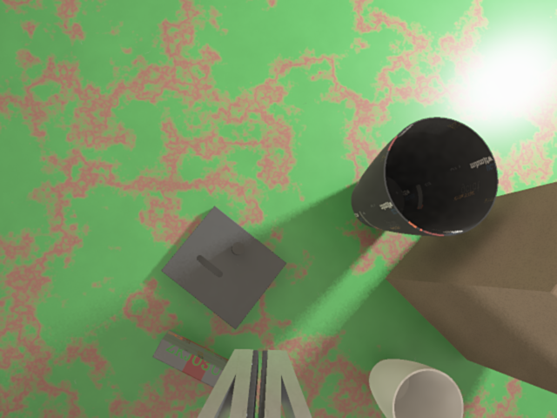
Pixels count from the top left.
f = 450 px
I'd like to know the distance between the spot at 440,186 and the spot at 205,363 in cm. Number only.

28

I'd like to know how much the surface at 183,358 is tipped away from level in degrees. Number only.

0

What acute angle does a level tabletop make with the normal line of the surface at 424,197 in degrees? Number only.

8

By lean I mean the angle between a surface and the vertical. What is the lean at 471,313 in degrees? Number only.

0

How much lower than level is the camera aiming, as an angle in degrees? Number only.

80

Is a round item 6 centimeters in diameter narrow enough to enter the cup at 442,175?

Yes

